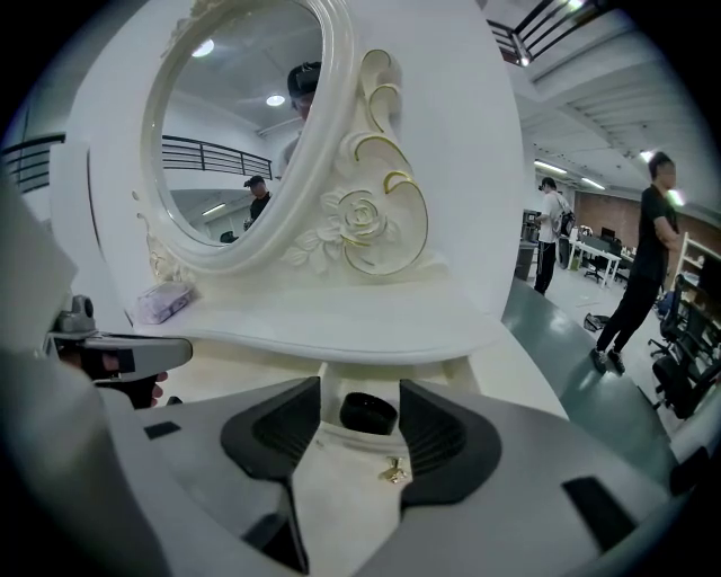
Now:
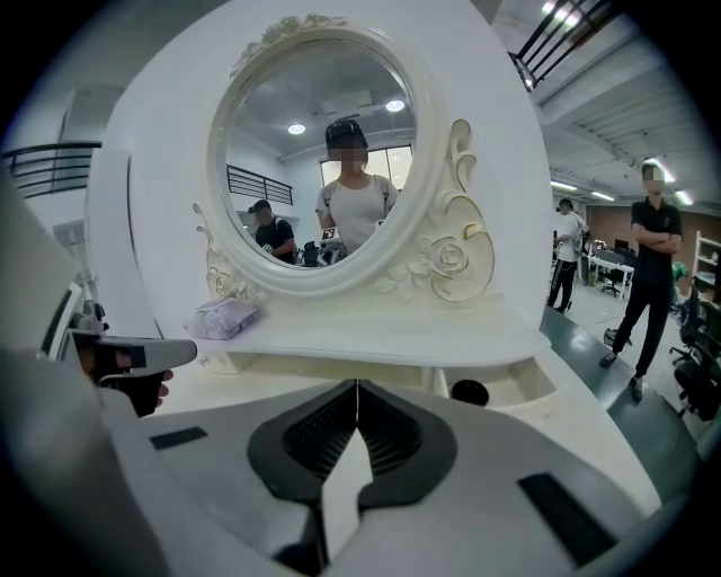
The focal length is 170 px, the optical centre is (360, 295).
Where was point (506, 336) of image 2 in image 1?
[432, 323]
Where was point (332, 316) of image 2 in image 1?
[251, 294]
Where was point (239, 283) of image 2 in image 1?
[173, 266]
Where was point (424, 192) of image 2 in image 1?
[325, 137]
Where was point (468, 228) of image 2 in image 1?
[388, 178]
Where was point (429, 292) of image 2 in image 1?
[345, 263]
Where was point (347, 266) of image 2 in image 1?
[252, 236]
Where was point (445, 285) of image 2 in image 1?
[364, 254]
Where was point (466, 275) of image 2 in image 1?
[392, 241]
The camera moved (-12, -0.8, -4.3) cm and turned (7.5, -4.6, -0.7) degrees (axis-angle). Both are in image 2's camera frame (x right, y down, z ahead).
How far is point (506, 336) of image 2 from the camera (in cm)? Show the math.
Match in image 1: (432, 323)
Lens distortion: too large to triangulate
Depth ≈ 19.0 cm
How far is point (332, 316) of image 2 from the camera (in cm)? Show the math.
Match in image 1: (251, 294)
Lens distortion: too large to triangulate
Depth ≈ 33.3 cm
